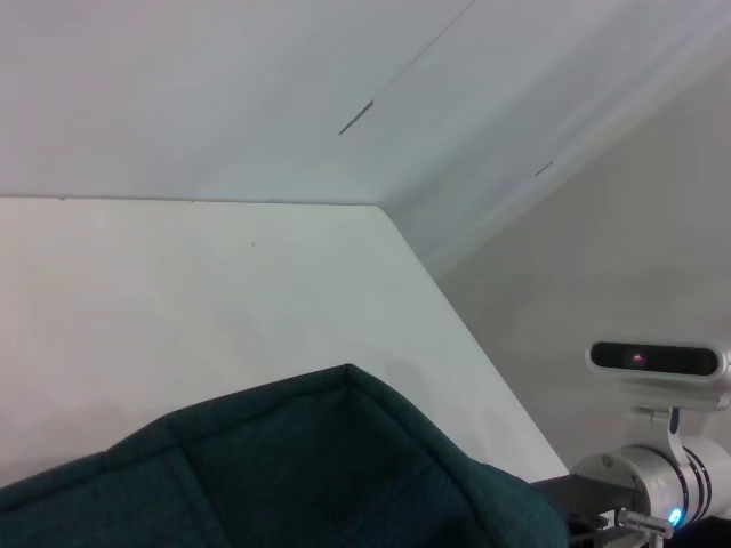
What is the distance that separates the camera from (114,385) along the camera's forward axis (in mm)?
417

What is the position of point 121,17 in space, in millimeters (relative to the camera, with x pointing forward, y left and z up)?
(360, 121, 133)

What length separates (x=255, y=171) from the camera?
60.8 centimetres

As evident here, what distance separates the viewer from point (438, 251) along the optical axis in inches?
53.62

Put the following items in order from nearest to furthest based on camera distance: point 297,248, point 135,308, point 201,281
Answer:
point 135,308
point 201,281
point 297,248

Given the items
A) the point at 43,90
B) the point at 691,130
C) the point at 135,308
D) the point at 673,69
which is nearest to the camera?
the point at 43,90

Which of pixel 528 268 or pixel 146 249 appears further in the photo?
pixel 528 268

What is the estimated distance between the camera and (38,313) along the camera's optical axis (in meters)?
0.406

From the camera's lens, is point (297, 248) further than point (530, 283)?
No

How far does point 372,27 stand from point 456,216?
708 mm

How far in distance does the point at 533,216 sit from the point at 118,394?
119.7cm

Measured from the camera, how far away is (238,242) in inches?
23.85

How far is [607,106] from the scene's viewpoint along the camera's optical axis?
110.5 cm

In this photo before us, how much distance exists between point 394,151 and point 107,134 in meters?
0.373

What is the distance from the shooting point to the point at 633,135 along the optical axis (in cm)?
137.1

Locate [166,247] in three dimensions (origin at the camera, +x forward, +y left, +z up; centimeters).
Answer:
(52.8, 14.5, 2.3)

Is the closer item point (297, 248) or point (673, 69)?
point (297, 248)

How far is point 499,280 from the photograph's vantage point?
1.532 meters

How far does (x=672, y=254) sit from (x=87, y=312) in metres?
1.248

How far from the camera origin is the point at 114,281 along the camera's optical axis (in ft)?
1.532

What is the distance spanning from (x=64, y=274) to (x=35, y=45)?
149 mm

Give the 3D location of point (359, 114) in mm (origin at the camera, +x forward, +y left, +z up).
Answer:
(623, -1, 146)

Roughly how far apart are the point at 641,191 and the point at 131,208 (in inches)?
44.81
